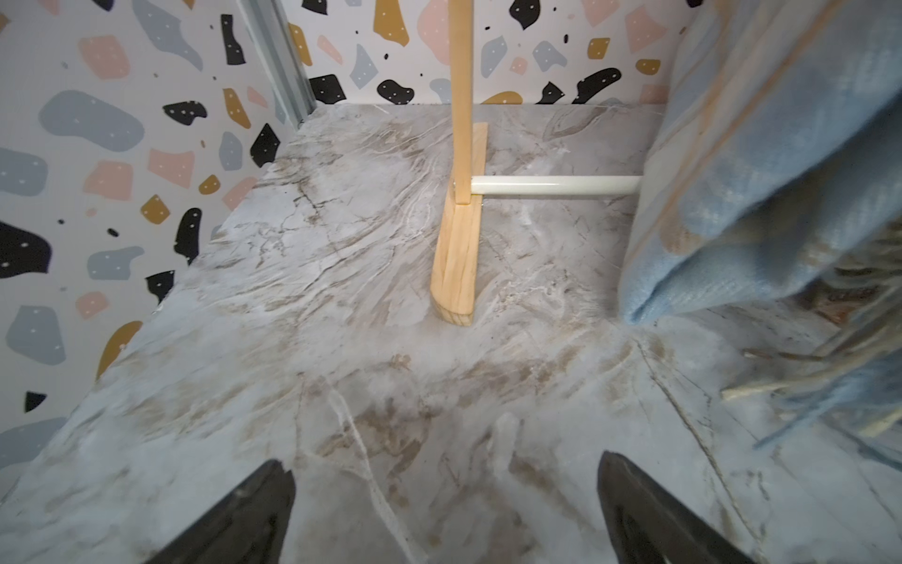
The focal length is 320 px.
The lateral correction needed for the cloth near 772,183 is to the right.
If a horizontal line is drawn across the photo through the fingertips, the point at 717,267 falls above it.
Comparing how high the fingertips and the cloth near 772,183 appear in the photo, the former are lower.
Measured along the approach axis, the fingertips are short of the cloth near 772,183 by 0.046 m.
